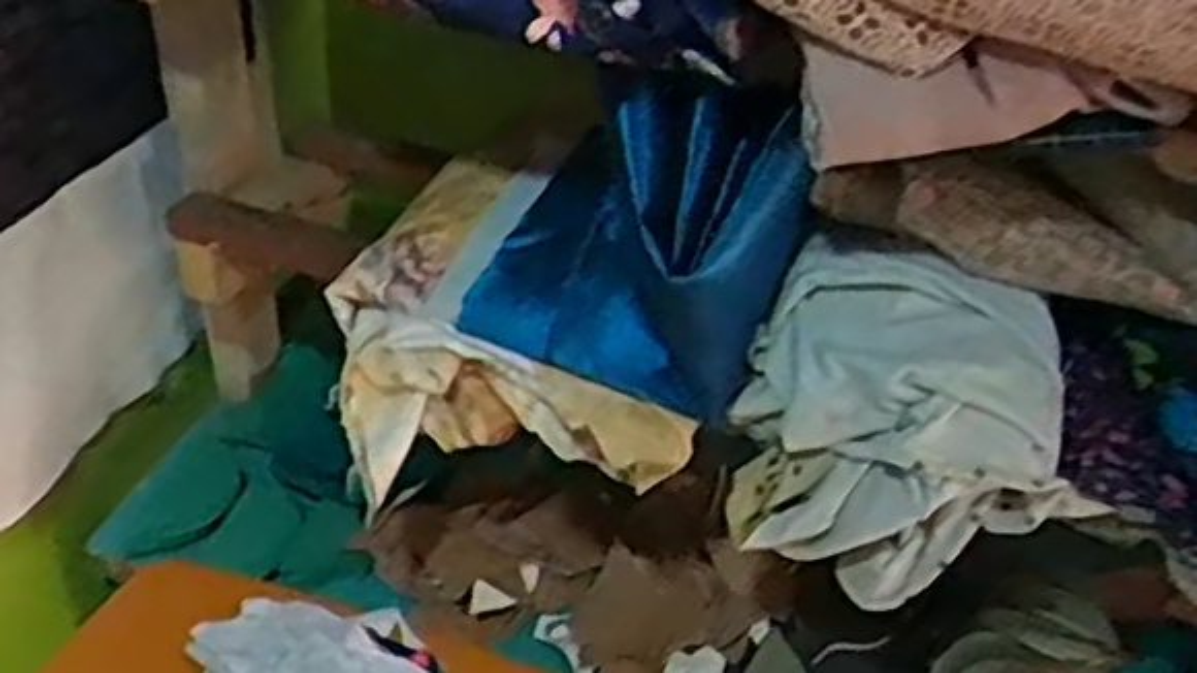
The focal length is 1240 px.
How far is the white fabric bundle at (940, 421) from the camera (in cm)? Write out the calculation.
Endpoints: (726, 510), (1109, 510)
True size ≈ 23.4 cm
Size in pixels = 1109 − 726 = 383 px
Depth = focal length × true size / size in pixels = 1240 × 23.4 / 383 = 75.8 cm
